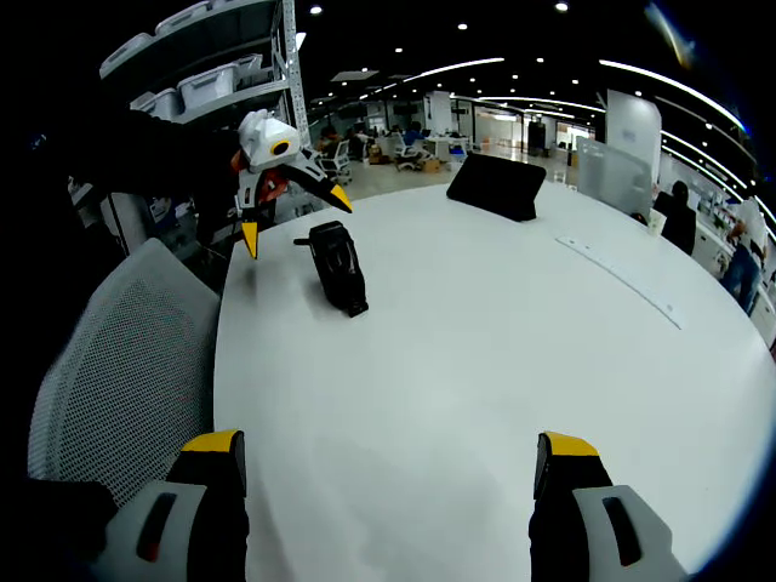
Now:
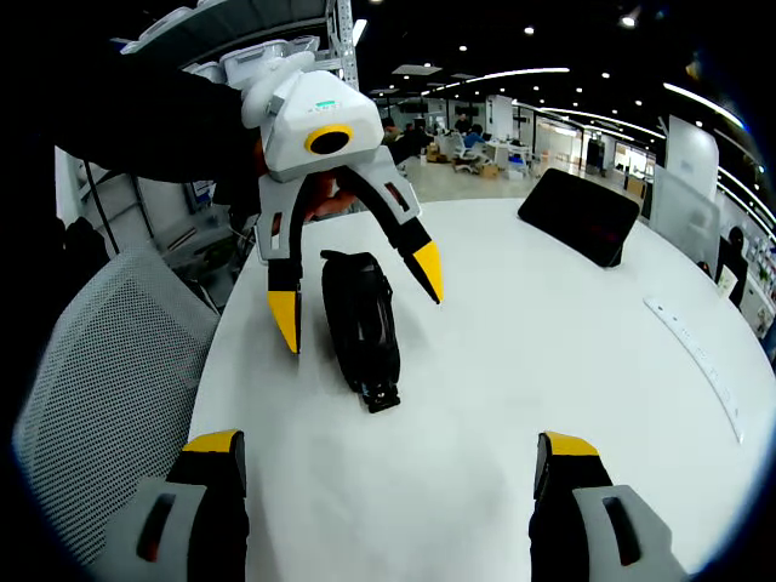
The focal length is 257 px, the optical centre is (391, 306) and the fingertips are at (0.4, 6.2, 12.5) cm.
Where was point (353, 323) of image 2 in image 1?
[334, 255]
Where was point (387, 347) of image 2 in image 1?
[355, 273]
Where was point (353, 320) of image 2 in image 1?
[334, 253]
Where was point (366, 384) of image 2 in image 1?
[348, 300]
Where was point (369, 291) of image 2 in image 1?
[339, 239]
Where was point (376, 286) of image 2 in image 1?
[344, 237]
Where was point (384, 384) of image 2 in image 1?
[357, 297]
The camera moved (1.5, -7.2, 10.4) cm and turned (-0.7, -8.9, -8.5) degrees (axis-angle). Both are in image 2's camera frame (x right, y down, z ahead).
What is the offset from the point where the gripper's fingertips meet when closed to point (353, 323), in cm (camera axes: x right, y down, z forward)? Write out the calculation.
In image 1: (334, 255)
Lens distortion: small
Without the rotation = (334, 255) rotated by (0.7, 8.9, 8.5) degrees = (383, 248)
Parallax in y = 248 − 323 = -75 px
Pixels from centre = 248 − 306 = -58 px
Depth = (focal length × move down − pixels from centre × move ahead) / parallax = (257 × (-7.2) − (-58) × 10.4) / (-75) = (-1850.4 − (-603.2)) / (-75) = -1247.2 / (-75) = 16.6 cm
Right of the camera = (x − centre x) × depth / focal length = (353 − 391) × 16.6 / 257 = -2.5 cm
Down from the camera = (y − centre y) × depth / focal length = (323 − 306) × 16.6 / 257 = 1.1 cm
Offset = (right, down, depth) − fingertips = (-2.5, 1.1, 16.6) − (0.4, 6.2, 12.5) = (-2.9, -5.1, 4.1) cm
Is that point where the fingertips would close? no
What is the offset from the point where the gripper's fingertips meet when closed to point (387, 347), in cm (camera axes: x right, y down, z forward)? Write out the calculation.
In image 1: (355, 273)
Lens distortion: small
Without the rotation = (355, 273) rotated by (0.7, 8.9, 8.5) degrees = (400, 268)
Parallax in y = 268 − 347 = -79 px
Pixels from centre = 268 − 306 = -38 px
Depth = (focal length × move down − pixels from centre × move ahead) / parallax = (257 × (-7.2) − (-38) × 10.4) / (-79) = (-1850.4 − (-395.2)) / (-79) = -1455.2 / (-79) = 18.4 cm
Right of the camera = (x − centre x) × depth / focal length = (387 − 391) × 18.4 / 257 = -0.3 cm
Down from the camera = (y − centre y) × depth / focal length = (347 − 306) × 18.4 / 257 = 2.9 cm
Offset = (right, down, depth) − fingertips = (-0.3, 2.9, 18.4) − (0.4, 6.2, 12.5) = (-0.7, -3.3, 5.9) cm
Is that point where the fingertips would close? no
